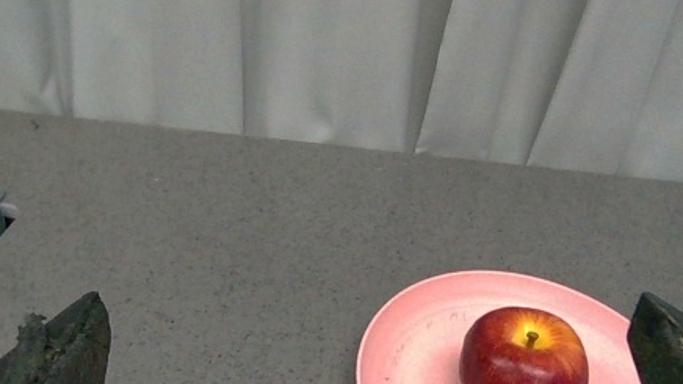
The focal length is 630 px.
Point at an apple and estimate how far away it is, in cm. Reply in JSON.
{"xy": [522, 362], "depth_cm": 36.7}
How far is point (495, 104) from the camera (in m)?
0.686
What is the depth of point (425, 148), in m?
0.719
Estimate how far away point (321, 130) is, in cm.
73.0
